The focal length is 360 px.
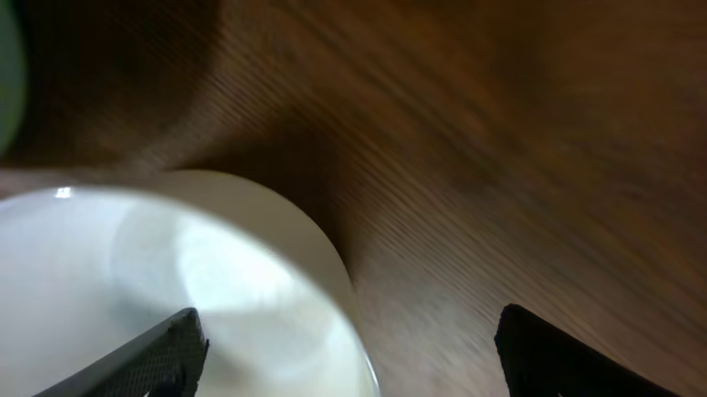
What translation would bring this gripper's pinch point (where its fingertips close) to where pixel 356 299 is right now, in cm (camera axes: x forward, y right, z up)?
(3.5, 0.1, -0.3)

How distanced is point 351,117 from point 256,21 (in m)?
0.04

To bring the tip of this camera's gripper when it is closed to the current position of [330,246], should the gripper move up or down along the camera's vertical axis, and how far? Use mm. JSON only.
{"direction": "up", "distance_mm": 18}

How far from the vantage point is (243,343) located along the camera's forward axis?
0.14 meters

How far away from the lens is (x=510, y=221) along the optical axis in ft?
0.39

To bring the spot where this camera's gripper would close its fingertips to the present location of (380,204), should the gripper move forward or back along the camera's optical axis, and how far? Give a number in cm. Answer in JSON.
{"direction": "forward", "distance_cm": 2.4}

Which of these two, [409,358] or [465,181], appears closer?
[465,181]

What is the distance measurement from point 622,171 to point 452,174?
0.167 ft

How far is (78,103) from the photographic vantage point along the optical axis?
0.12m

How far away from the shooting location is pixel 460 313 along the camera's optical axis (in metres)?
0.13

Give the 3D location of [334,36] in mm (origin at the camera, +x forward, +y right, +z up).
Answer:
(101, -6, 46)

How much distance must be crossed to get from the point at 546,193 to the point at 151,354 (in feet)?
0.38

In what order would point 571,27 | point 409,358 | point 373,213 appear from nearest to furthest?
point 571,27, point 373,213, point 409,358

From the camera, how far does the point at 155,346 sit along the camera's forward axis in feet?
0.24

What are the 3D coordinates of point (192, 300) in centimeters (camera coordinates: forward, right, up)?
(13.9, -6.3, -3.9)

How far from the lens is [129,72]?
11.0cm

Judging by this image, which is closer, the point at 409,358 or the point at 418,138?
the point at 418,138

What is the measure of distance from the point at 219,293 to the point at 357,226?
6.1 cm

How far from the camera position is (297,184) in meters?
0.12

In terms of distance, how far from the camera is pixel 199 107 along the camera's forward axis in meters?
0.11

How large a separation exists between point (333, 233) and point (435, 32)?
0.07m

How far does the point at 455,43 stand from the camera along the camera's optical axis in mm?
99

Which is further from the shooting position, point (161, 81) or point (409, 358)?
point (409, 358)

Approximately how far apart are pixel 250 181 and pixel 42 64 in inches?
2.90

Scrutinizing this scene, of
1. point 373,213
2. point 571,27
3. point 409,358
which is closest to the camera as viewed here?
point 571,27

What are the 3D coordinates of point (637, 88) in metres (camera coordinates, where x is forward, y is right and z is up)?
(0.099, 0.079, 0.031)

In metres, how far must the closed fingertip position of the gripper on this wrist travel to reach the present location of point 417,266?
0.04
